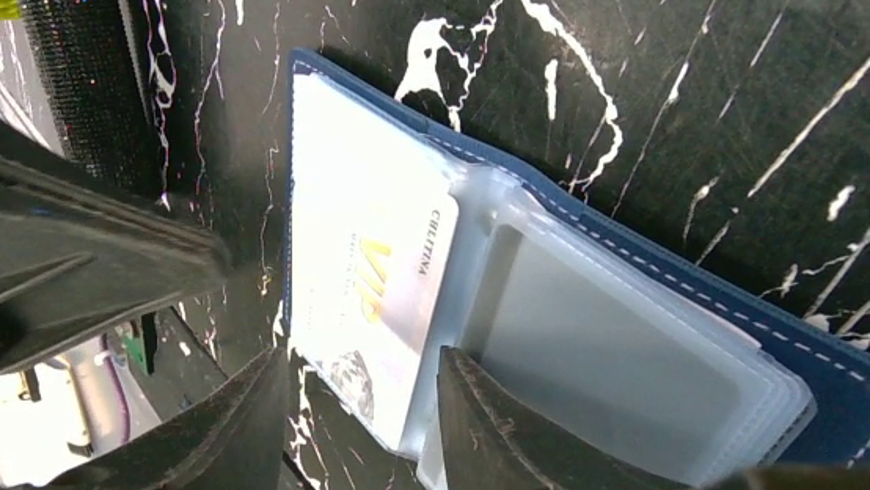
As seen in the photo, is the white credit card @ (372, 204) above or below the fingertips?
In the photo, the white credit card @ (372, 204) is above the fingertips.

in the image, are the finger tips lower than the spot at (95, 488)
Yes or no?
No.

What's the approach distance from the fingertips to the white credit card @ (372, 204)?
The white credit card: 3 centimeters.

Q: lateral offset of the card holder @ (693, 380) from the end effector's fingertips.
Estimate: 6 centimeters to the right.

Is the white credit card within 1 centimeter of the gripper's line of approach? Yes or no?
No.

